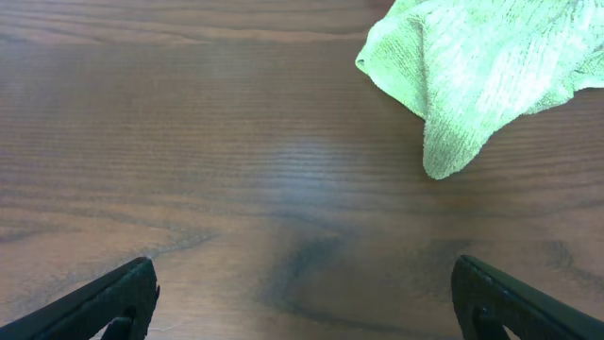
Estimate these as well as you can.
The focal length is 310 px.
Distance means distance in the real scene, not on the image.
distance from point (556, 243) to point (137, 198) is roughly 10.7 inches
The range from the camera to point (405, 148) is 8.8 inches.
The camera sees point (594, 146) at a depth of 8.8 inches.
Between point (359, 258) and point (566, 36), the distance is 7.0 inches.
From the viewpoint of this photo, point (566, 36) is 6.9 inches away.
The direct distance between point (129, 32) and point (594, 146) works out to 15.7 inches.
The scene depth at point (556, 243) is 7.4 inches.
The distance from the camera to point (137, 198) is 8.1 inches.
